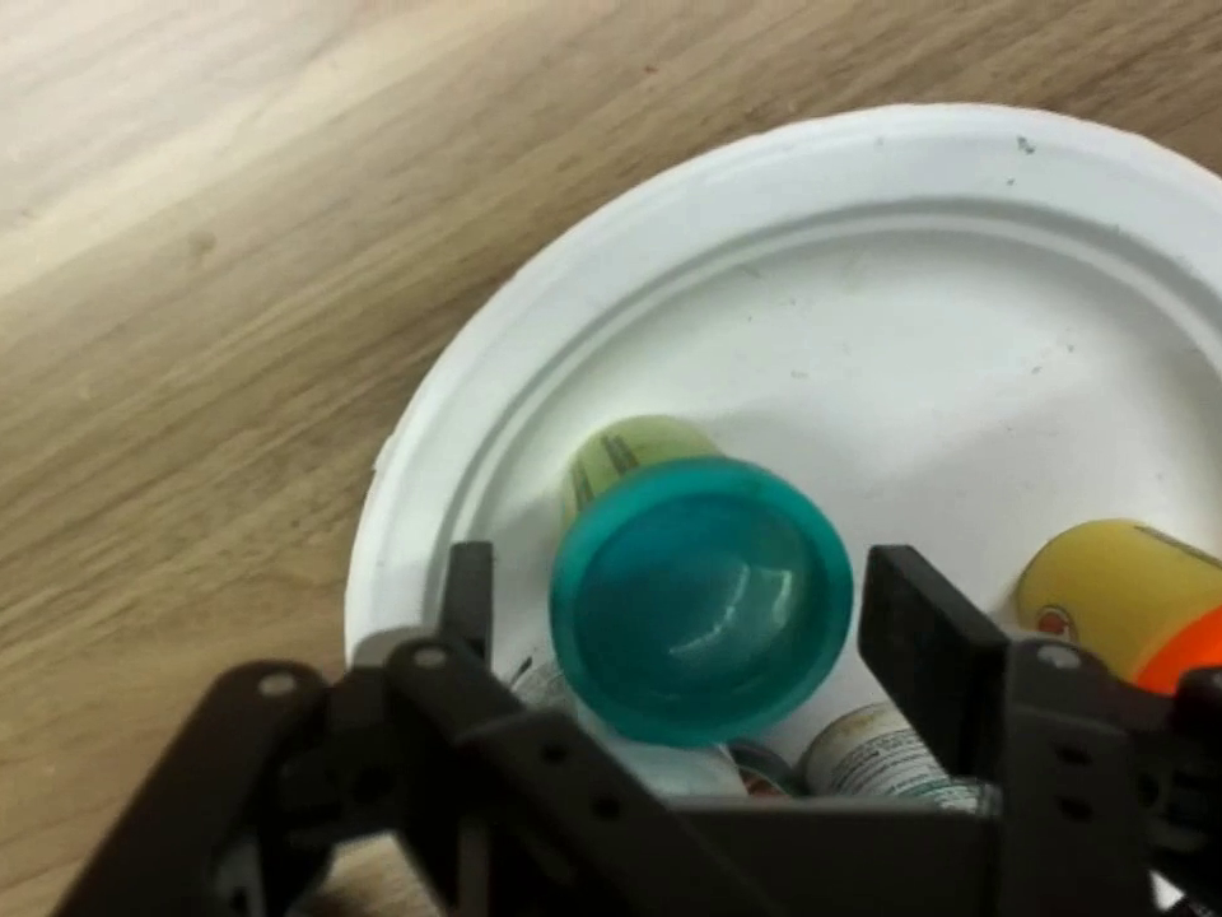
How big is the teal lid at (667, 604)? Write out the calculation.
Actual size: about 5.0 cm
Edge pixels: (550, 618), (851, 583)
Size in pixels = sqrt((851 - 550)^2 + (618 - 583)^2) = 303 px
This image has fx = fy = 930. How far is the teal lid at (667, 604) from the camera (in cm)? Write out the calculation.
Distance = focal length * actual size / size in pixels = 930 * 5.0 / 303 = 15.3 cm
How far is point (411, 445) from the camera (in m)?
0.180
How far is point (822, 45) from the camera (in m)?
0.179
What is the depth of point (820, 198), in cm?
16.6
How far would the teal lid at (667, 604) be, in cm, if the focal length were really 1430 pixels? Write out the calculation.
Distance = focal length * actual size / size in pixels = 1430 * 5.0 / 303 = 23.6 cm
